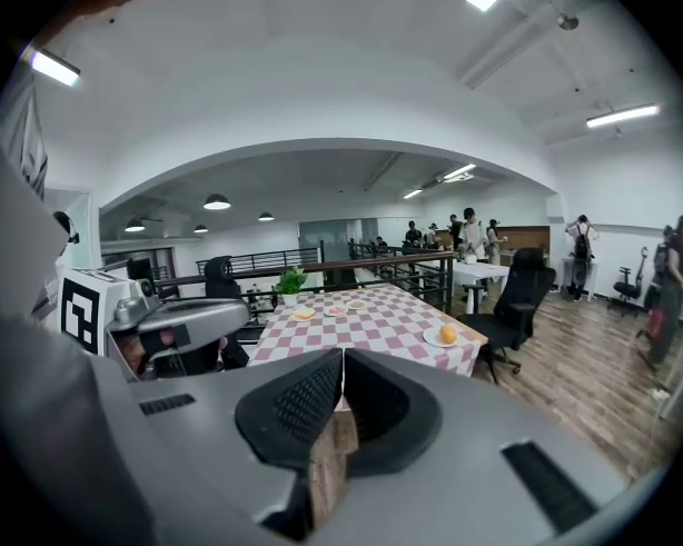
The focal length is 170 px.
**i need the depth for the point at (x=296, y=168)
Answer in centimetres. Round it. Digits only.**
393

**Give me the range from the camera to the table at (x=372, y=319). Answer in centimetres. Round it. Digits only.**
90

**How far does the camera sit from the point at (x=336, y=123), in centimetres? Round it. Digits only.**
123

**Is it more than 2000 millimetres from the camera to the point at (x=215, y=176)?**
Yes

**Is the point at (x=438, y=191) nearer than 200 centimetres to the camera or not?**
No

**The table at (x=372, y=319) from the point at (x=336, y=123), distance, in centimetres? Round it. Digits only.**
168

